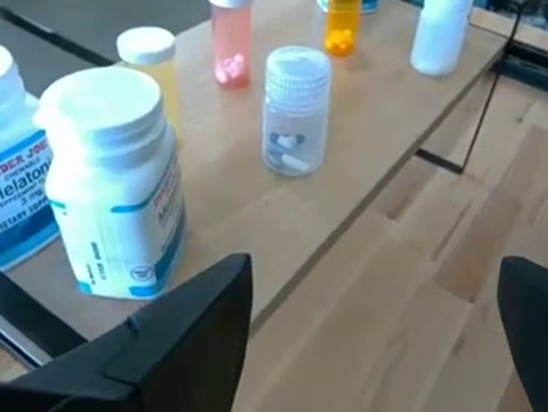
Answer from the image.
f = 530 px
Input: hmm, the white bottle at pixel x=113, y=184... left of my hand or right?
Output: left
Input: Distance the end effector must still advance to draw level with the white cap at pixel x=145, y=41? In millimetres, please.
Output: 166
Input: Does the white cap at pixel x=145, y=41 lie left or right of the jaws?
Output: left
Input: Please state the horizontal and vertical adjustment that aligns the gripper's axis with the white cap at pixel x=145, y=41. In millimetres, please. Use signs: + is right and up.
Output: (-104, 36)
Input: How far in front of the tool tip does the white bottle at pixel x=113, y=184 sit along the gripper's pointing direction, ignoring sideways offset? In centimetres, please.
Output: 7.4
